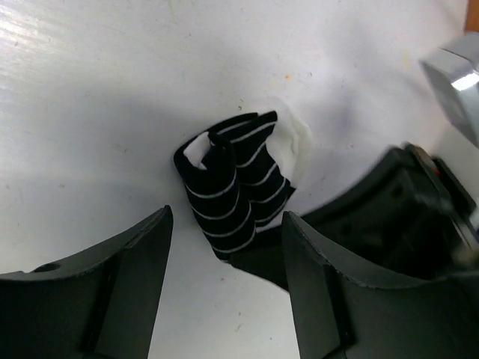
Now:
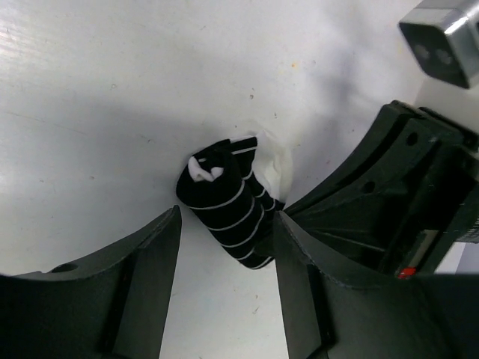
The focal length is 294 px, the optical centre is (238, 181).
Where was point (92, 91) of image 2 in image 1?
[64, 98]
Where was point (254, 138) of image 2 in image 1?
moved
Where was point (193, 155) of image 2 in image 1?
moved
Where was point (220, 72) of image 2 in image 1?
[206, 82]
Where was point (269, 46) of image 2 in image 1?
[261, 57]
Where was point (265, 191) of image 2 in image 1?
moved
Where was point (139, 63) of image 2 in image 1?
[117, 70]
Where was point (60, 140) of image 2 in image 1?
[29, 148]
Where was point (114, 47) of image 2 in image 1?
[89, 53]
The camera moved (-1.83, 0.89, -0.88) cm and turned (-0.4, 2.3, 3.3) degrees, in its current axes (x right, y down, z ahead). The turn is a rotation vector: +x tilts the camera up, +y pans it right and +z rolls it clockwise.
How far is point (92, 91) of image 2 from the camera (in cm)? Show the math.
In image 1: (64, 98)
Lens distortion: small
With the camera's turn undone = (64, 98) rotated by (0.4, -2.3, -3.3) degrees = (43, 104)
Parallax in x = 43 - 92 = -49 px
Pixels from centre = 43 - 238 = -195 px
Depth = (focal length * move right - pixels from centre * move ahead) / parallax = (294 * (-1.83) - (-195) * (-0.88)) / (-49) = (-538.02 - 171.6) / (-49) = -709.62 / (-49) = 14.5 cm
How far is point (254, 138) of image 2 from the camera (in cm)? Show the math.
In image 1: it moved, so can't triangulate
Depth by eye ~ 19.7 cm
